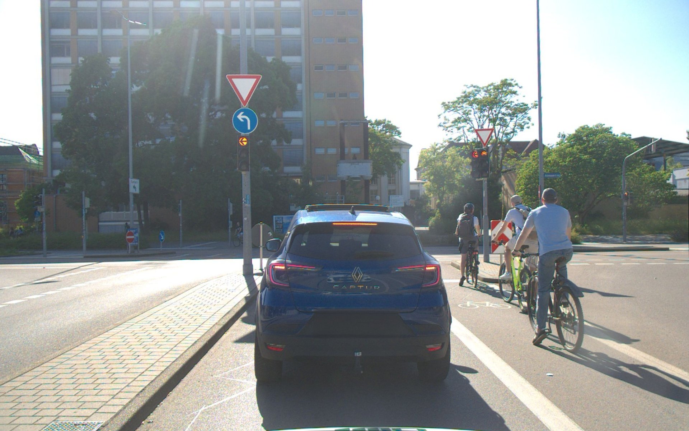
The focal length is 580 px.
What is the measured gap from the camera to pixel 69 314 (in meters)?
9.31

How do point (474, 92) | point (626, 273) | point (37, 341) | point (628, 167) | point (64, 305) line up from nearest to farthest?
point (37, 341) → point (64, 305) → point (626, 273) → point (628, 167) → point (474, 92)

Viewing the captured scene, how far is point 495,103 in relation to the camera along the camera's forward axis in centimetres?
6489

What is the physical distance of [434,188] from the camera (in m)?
78.8

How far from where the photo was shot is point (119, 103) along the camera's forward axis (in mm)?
49435

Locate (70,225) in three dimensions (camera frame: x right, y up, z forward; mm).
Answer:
(-31764, -1430, 65916)

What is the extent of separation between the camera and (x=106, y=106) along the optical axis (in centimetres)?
4943

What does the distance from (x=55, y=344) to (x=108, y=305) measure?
10.8 feet

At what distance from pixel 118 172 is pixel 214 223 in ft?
32.4

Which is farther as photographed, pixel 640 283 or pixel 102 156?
pixel 102 156

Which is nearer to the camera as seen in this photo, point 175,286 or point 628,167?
point 175,286

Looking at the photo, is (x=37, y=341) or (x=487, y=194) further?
(x=487, y=194)

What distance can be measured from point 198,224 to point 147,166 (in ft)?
50.9

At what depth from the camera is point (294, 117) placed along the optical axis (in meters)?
79.7

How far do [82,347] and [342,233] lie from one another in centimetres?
321

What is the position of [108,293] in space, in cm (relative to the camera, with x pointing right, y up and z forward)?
(-499, -159, 1194)

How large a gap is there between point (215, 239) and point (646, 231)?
34730 mm

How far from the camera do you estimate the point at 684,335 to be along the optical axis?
750 cm

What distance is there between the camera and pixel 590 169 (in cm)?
4145

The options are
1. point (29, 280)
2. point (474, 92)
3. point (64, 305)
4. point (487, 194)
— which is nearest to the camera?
point (64, 305)

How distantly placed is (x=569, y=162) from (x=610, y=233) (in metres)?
6.44

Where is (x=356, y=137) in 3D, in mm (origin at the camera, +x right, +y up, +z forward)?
(890, 9719, 79777)

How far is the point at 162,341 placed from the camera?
20.9 feet
